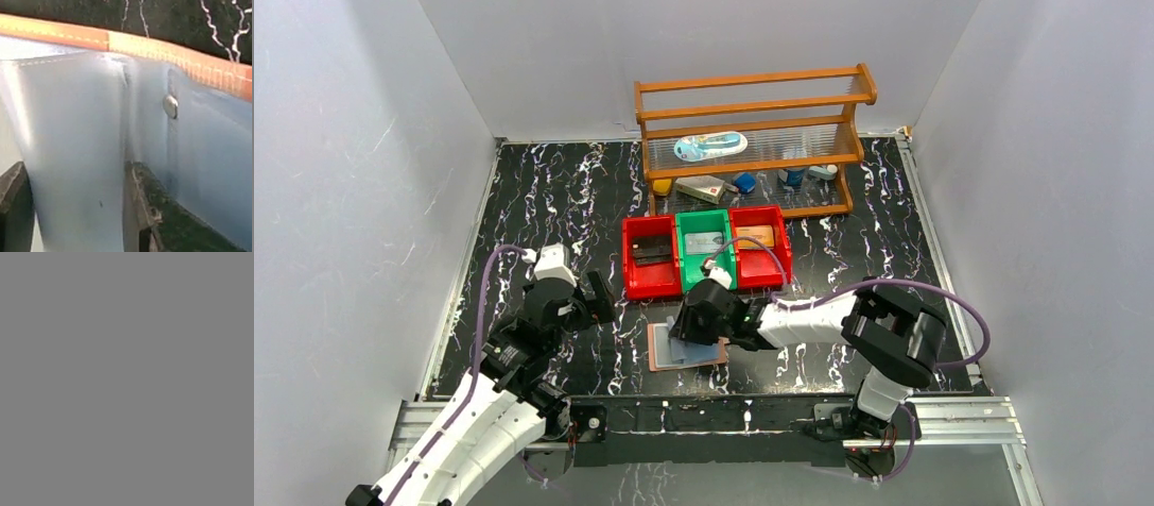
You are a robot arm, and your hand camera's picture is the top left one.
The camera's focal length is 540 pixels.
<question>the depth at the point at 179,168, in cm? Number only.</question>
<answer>13.6</answer>
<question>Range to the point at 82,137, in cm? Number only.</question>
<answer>14.6</answer>
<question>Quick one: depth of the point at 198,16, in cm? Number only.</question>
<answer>13.1</answer>
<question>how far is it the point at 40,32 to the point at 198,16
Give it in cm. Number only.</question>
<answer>5.1</answer>
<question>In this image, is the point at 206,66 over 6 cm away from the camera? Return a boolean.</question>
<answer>true</answer>
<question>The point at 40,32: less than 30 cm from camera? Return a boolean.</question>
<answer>true</answer>
